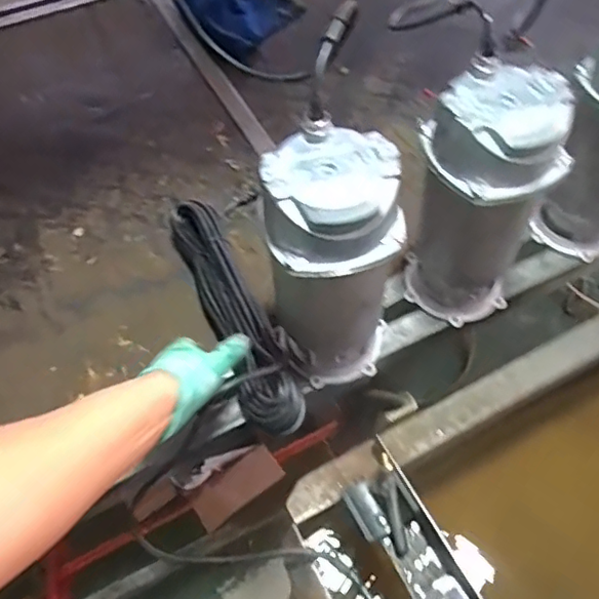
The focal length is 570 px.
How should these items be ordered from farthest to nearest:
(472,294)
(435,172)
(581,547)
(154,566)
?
(154,566), (581,547), (472,294), (435,172)

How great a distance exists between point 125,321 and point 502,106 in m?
0.52

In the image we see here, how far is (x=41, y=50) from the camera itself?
1135 mm

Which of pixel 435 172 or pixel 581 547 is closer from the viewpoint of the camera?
pixel 435 172

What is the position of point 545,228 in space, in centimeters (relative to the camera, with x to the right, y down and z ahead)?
(35.3, -10.2, 82.4)

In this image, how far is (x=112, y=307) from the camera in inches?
30.87

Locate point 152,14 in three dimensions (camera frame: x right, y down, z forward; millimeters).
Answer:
(-312, -603, 1216)

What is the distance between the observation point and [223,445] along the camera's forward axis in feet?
4.38

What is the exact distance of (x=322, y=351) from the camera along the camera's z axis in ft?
2.24

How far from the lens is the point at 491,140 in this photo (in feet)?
1.72

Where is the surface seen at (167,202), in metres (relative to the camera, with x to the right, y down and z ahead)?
(-0.204, -0.150, 0.887)

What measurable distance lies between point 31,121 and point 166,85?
251 millimetres

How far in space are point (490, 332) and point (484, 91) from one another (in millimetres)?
1280

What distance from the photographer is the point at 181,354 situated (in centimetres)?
57.6

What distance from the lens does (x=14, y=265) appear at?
32.84 inches

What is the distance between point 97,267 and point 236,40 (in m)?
0.54

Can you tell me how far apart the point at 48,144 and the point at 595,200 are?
34.29 inches

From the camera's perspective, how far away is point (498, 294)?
0.76 m

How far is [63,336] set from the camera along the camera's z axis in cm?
76.2

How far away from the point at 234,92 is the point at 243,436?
76.4 centimetres

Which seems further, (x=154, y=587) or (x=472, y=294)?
(x=154, y=587)

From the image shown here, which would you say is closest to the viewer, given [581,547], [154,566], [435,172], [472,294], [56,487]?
[56,487]

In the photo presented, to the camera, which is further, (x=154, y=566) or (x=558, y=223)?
(x=154, y=566)
